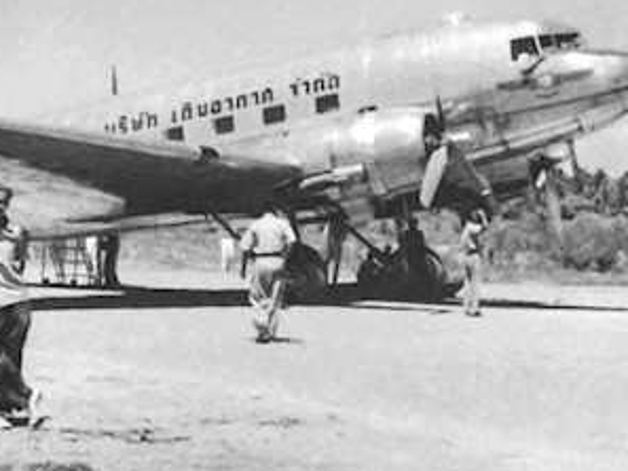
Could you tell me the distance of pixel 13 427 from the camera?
25.9ft

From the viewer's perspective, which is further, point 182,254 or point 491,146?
point 182,254

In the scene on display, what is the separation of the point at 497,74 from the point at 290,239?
624 centimetres

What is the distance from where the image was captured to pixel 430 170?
744 inches

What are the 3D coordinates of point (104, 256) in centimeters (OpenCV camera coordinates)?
(-447, 45, 2576)

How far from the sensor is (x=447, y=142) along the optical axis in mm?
19058

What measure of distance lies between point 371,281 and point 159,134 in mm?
4743

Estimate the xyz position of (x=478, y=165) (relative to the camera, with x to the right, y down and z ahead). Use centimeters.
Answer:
(269, -115, 2017)

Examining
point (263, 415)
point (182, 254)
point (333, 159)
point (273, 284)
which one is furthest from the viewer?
point (182, 254)

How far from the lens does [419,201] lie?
65.2 feet

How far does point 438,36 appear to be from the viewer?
65.0 feet

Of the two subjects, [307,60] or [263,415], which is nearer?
[263,415]

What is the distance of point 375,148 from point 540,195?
427 cm

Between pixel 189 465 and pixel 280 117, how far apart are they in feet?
46.7

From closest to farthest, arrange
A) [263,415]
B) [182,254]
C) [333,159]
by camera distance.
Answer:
1. [263,415]
2. [333,159]
3. [182,254]

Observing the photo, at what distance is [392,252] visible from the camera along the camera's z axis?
891 inches

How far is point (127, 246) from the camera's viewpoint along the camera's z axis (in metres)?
48.7

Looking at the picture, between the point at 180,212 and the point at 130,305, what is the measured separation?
9.38ft

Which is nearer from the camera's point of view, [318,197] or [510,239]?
[318,197]

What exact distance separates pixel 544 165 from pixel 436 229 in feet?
121

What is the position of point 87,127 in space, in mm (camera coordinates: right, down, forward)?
(-4461, -2130, 23728)

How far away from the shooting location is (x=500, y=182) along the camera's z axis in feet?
70.8

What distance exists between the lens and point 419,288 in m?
22.3
